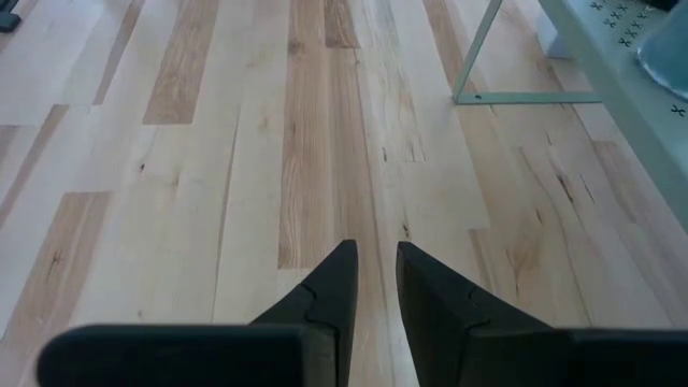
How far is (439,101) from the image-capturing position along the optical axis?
0.363 m

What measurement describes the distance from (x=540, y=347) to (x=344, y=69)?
374mm

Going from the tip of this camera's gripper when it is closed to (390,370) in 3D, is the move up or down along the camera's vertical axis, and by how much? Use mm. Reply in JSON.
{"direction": "down", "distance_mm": 97}

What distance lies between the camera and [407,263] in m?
0.087

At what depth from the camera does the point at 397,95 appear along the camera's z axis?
1.196 ft

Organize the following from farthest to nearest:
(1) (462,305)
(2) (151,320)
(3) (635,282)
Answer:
(3) (635,282), (2) (151,320), (1) (462,305)

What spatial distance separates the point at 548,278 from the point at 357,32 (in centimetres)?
32.9

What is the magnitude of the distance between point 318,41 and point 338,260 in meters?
0.370

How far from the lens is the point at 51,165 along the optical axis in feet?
0.965

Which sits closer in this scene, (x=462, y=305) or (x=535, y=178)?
(x=462, y=305)

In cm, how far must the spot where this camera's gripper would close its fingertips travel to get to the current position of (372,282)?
15.8

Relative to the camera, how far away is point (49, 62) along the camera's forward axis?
35.6cm

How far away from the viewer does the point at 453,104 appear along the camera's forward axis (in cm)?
36.2

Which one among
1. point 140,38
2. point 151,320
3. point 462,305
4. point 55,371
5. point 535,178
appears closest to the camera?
point 55,371

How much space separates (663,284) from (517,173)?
0.449ft

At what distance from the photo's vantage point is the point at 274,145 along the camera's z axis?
32.0 cm

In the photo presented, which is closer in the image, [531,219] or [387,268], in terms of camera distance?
[387,268]

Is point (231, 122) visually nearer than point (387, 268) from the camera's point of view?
No

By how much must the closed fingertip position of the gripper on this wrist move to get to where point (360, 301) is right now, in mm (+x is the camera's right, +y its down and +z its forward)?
(1, 58, 143)

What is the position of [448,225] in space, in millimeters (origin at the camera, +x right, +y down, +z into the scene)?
(86, 25, 289)

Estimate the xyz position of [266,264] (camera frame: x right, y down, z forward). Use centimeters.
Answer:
(-5.9, 5.2, 26.1)

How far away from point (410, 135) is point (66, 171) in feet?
0.993

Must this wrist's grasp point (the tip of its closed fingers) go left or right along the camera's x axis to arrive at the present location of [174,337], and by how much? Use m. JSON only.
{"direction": "left", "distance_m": 0.028}

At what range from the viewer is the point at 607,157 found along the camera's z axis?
33.8 cm

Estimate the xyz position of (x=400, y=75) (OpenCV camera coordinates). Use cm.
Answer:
(6.0, -12.9, 38.0)

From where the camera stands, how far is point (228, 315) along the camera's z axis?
9.50 inches

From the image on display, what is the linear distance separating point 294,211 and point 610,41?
0.227m
